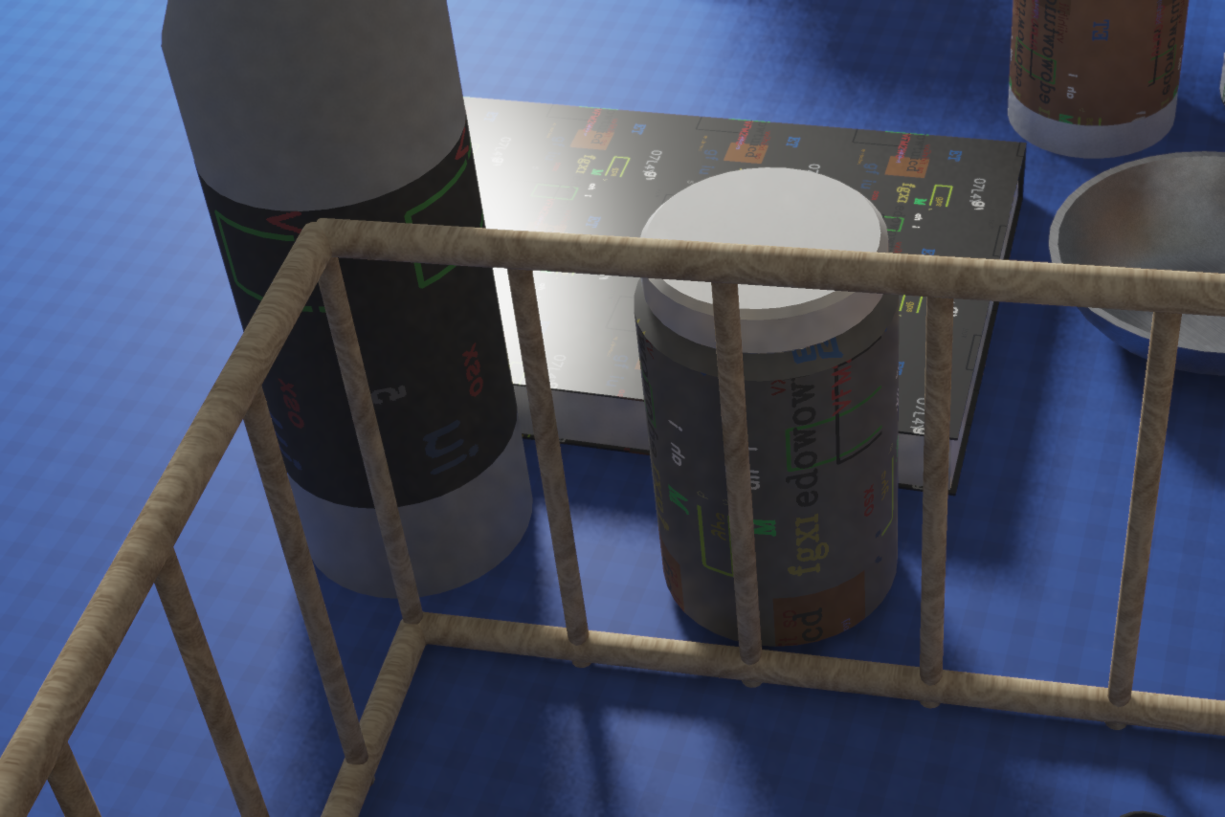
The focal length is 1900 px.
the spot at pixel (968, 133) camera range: 0.758 m
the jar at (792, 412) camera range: 0.499 m
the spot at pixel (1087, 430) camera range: 0.625 m
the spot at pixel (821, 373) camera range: 0.493 m
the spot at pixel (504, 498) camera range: 0.595 m
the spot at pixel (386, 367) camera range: 0.536 m
